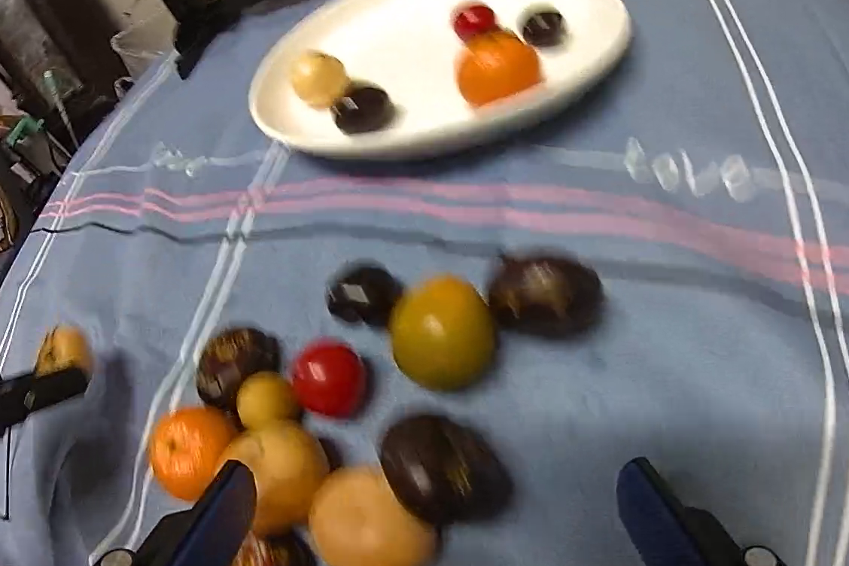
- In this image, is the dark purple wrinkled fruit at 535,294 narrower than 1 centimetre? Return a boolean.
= False
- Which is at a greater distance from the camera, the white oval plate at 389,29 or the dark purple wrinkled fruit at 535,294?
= white oval plate
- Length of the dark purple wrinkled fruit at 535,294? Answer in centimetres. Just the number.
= 4.2
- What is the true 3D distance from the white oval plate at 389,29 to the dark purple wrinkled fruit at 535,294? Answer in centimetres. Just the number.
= 29.2
